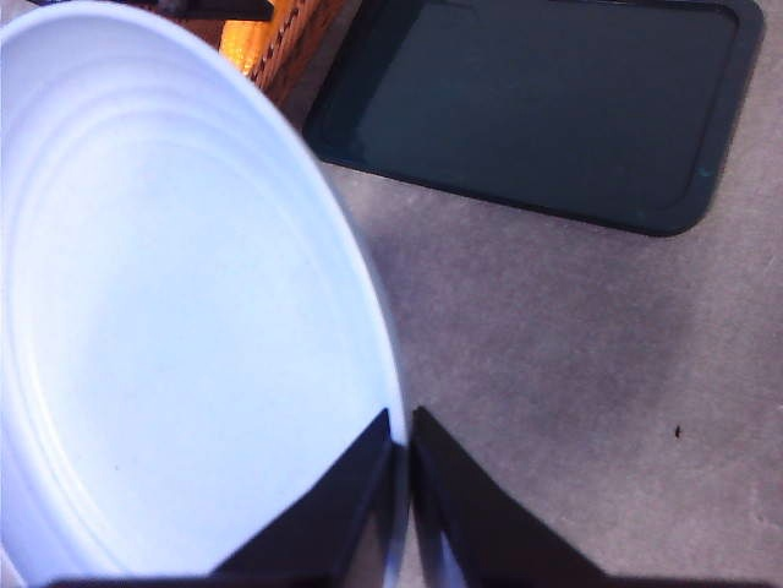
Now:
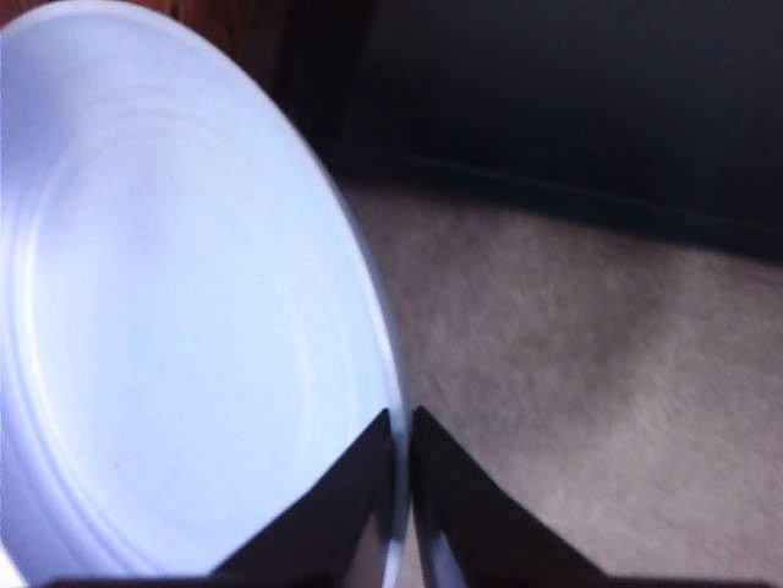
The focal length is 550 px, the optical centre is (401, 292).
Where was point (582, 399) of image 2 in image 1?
[487, 299]
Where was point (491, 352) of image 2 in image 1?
[432, 274]
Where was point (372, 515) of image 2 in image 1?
on the gripper
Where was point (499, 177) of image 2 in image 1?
[448, 174]
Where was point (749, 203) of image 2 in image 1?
[581, 192]
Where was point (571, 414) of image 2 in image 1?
[479, 308]
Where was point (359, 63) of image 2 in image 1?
[367, 107]
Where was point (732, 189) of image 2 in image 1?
[573, 185]
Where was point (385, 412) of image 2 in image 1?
on the gripper
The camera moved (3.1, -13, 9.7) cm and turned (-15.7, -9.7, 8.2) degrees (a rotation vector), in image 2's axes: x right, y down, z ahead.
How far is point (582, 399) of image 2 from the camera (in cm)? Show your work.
Match in image 1: (487, 299)
Lens distortion: small
Corrected for the turn = (487, 299) rotated by (15.7, 9.7, -8.2) degrees = (580, 121)
Shift in y = 121 - 399 = -278 px
Pixels from centre = 121 - 292 = -171 px
Depth = (focal length * move down - pixels from centre * move ahead) / shift = (550 * (-13) - (-171) * 9.7) / (-278) = (-7150 - (-1658.7)) / (-278) = -5491.3 / (-278) = 19.8 cm
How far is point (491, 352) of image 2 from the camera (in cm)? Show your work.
Match in image 1: (432, 274)
Lens distortion: small
Corrected for the turn = (432, 274) rotated by (15.7, 9.7, -8.2) degrees = (517, 104)
Shift in y = 104 - 352 = -248 px
Pixels from centre = 104 - 292 = -188 px
Depth = (focal length * move down - pixels from centre * move ahead) / shift = (550 * (-13) - (-188) * 9.7) / (-248) = (-7150 - (-1823.6)) / (-248) = -5326.4 / (-248) = 21.5 cm
